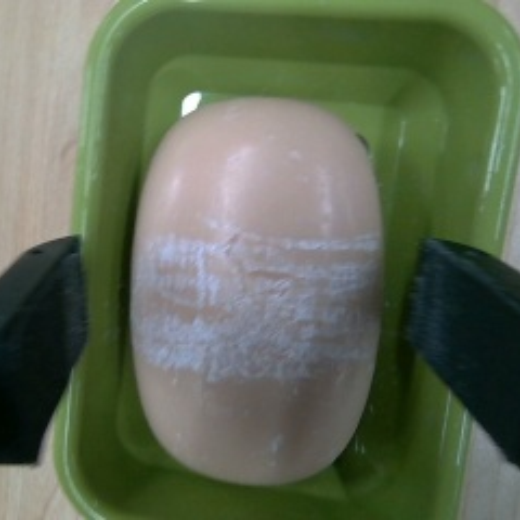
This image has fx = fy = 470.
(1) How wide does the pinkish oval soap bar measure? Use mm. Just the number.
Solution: 47
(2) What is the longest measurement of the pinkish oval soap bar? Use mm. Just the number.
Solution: 75
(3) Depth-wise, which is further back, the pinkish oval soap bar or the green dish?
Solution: green dish
